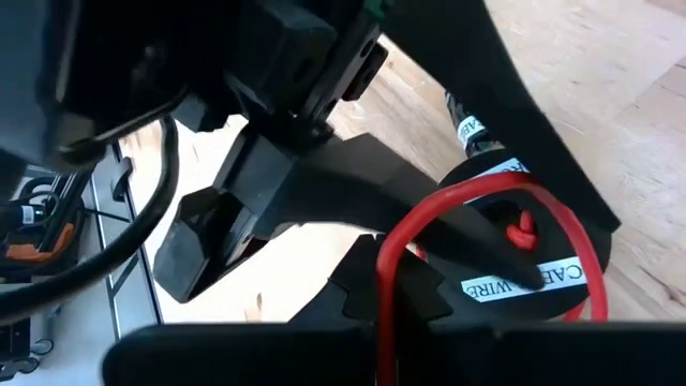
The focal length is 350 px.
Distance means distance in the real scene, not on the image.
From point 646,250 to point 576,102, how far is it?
0.069m

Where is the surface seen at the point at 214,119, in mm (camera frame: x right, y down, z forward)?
(-37, -21, 101)

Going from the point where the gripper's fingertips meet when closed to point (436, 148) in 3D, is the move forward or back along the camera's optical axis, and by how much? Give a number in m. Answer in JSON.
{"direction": "forward", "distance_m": 0.087}

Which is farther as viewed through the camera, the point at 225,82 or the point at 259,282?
the point at 259,282

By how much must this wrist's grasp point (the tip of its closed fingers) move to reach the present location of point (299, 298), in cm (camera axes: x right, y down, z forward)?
(-4.0, 5.6, 13.1)

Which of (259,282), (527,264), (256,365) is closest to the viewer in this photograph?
(256,365)

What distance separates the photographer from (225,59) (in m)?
0.090

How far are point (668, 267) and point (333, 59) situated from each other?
145 millimetres

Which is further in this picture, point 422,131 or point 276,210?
point 422,131

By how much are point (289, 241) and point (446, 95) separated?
0.146m

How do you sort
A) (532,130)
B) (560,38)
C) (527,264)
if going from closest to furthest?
(532,130) < (527,264) < (560,38)

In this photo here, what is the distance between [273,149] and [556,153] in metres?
0.071

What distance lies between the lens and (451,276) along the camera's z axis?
14.3 centimetres

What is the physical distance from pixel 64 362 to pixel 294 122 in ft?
10.767

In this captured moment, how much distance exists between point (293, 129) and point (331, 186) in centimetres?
2.3

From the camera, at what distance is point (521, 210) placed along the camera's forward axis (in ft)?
0.440

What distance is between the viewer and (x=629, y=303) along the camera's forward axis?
135mm

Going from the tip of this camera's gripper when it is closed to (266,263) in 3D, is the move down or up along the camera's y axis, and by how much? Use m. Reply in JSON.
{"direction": "down", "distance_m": 0.037}

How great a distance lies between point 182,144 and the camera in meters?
0.378

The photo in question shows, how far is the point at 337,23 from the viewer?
0.323 feet

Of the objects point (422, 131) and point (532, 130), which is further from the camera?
point (422, 131)

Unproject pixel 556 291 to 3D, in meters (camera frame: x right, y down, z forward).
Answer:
(0.077, 0.036, 0.124)

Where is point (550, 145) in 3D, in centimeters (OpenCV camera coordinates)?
(5.0, -1.1, 8.2)

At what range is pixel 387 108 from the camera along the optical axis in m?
0.221

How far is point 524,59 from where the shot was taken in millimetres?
175

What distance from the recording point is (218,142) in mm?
335

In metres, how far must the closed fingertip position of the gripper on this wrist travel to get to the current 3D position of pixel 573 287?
0.073
